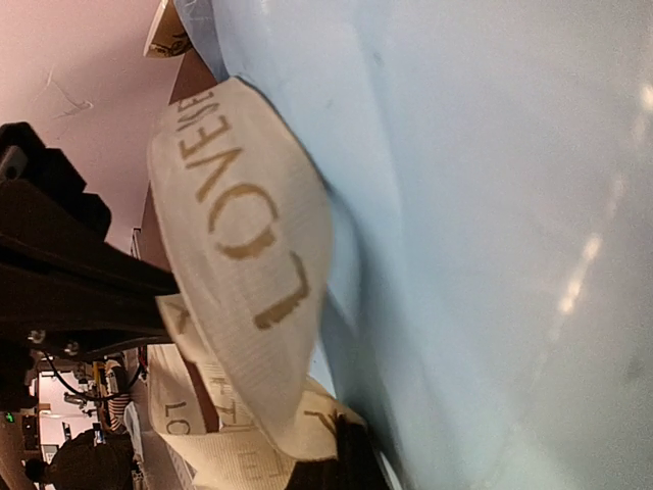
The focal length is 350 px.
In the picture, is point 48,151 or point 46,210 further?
point 48,151

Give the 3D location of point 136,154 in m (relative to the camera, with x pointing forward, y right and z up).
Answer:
(0.517, -0.335, 0.152)

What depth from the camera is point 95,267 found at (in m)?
0.078

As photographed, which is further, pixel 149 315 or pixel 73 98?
pixel 73 98

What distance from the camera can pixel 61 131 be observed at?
0.429 m

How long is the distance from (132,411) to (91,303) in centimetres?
70.1

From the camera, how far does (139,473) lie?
0.603 m

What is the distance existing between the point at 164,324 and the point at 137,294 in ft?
0.037

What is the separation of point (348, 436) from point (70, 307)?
79mm

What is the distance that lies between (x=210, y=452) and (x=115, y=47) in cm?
57.8

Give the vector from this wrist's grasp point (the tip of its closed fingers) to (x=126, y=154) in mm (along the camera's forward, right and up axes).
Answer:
(416, -354, 206)

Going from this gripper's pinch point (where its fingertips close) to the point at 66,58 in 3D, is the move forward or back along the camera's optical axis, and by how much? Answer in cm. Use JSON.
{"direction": "forward", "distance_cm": 28.4}

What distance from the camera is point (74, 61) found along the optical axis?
0.387 meters

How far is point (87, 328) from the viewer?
7.6 centimetres

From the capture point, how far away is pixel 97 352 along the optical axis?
0.106 meters

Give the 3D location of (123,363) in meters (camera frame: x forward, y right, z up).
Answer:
(0.639, -0.459, -0.267)

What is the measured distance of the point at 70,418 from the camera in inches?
100.17

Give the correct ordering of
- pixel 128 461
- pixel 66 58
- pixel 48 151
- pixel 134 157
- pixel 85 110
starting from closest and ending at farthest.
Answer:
1. pixel 48 151
2. pixel 66 58
3. pixel 85 110
4. pixel 134 157
5. pixel 128 461

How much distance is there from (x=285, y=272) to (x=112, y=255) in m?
0.052

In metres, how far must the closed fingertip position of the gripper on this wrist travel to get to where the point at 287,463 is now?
0.019

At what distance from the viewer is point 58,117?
41.5 cm

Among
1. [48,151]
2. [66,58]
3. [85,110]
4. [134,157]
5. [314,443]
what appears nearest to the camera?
[314,443]

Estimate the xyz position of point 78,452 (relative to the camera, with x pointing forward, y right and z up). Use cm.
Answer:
(178.6, -191.6, -158.4)

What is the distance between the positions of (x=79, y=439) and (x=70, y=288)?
3363 mm

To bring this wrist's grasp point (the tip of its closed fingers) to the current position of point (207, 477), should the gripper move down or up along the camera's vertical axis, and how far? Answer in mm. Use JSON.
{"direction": "down", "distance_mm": 19}

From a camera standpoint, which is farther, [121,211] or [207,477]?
[121,211]

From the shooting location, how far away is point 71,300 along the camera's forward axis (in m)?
0.072
